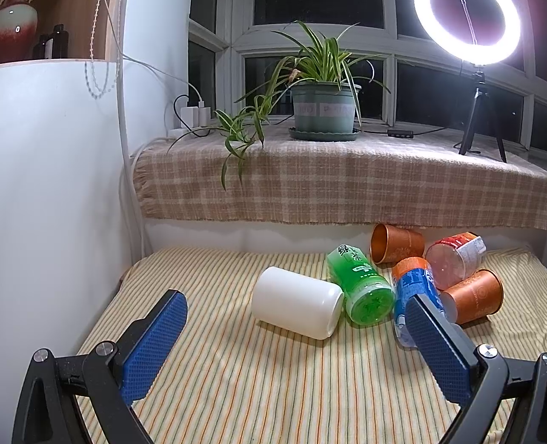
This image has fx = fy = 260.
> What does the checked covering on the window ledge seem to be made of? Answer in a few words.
Woven fabric
> Identify whichever of the spot at (427, 315) and the checked cloth located at (343, 180) lies farther from the camera.
The checked cloth located at (343, 180)
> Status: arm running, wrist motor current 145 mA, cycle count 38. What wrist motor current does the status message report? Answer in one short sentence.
The wrist motor current is 145 mA.
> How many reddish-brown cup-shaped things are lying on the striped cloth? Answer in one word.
Two
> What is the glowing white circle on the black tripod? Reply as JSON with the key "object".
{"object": "ring light"}
